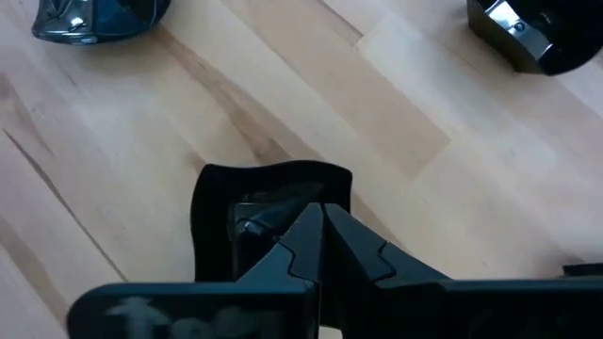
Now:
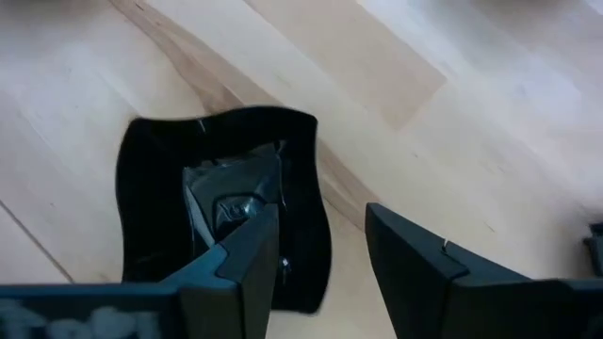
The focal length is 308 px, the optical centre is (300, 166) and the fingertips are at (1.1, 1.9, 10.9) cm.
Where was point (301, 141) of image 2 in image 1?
[339, 189]
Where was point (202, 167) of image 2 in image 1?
[256, 202]
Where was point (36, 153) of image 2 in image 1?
[113, 184]
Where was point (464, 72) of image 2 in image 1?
[466, 135]
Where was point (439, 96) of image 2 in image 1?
[445, 153]
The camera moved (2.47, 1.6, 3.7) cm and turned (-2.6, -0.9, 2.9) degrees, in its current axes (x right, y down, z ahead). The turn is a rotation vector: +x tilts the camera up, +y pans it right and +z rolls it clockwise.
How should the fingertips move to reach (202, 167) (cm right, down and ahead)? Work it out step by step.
Same point in image 1: (256, 202)
Lens distortion: small
Without the rotation = (256, 202) rotated by (2.6, 0.9, -2.9) degrees = (263, 190)
Disparity in x = 263 − 202 = 61 px
Pixels from centre = 263 − 300 = -37 px
Depth = (focal length × move right − pixels from centre × move ahead) ÷ disparity = (308 × 2.47 − (-37) × 3.7) ÷ 61 = (760.76 − (-136.9)) ÷ 61 = 897.66 ÷ 61 = 14.7 cm
Right of the camera = (x − centre x) × depth ÷ focal length = (202 − 300) × 14.7 ÷ 308 = -4.7 cm
Down from the camera = (y − centre y) × depth ÷ focal length = (167 − 166) × 14.7 ÷ 308 = 0.0 cm
From the fingertips = (right, down, depth) − fingertips = (-4.7, 0.0, 14.7) − (1.1, 1.9, 10.9) = (-5.8, -1.9, 3.8) cm
Would closing now pinch that exact spot? no
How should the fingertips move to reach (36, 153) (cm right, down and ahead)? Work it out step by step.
Same point in image 1: (113, 184)
Lens distortion: small
Without the rotation = (113, 184) rotated by (2.6, 0.9, -2.9) degrees = (121, 179)
Disparity in x = 121 − 36 = 85 px
Pixels from centre = 121 − 300 = -179 px
Depth = (focal length × move right − pixels from centre × move ahead) ÷ disparity = (308 × 2.47 − (-179) × 3.7) ÷ 85 = (760.76 − (-662.3)) ÷ 85 = 1423.06 ÷ 85 = 16.7 cm
Right of the camera ≈ -14.5 cm
Down from the camera ≈ -0.8 cm
From the fingertips = (right, down, depth) − fingertips = (-14.5, -0.8, 16.7) − (1.1, 1.9, 10.9) = (-15.6, -2.7, 5.8) cm
Would closing now pinch that exact spot? no
